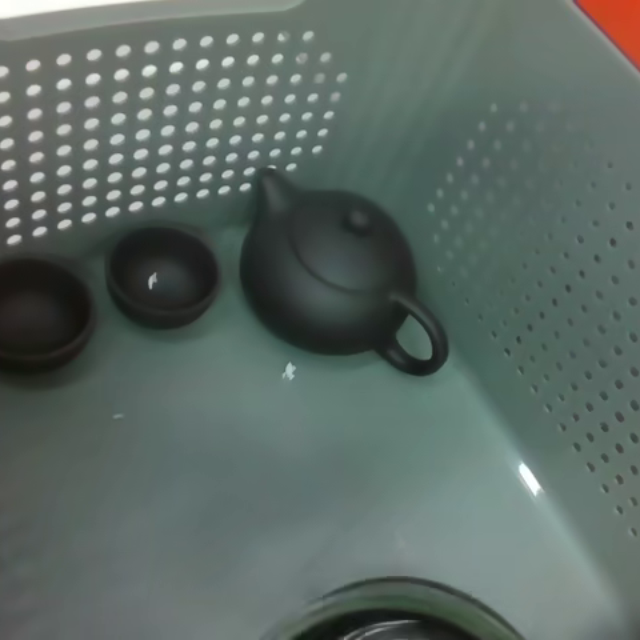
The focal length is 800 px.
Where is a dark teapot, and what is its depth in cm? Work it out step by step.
Pixel: (327, 266)
Opposite edges: (333, 353), (369, 200)
Size in pixels = √((369 − 333)² + (353 − 200)²) = 157 px
Real size ≈ 6.9 cm
Distance = focal length × real size ÷ size in pixels = 800 × 6.9 ÷ 157 = 35.2 cm
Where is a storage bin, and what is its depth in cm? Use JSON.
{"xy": [162, 487], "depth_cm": 31.4}
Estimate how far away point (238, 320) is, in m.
0.361
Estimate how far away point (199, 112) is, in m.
0.309
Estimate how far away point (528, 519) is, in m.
0.356
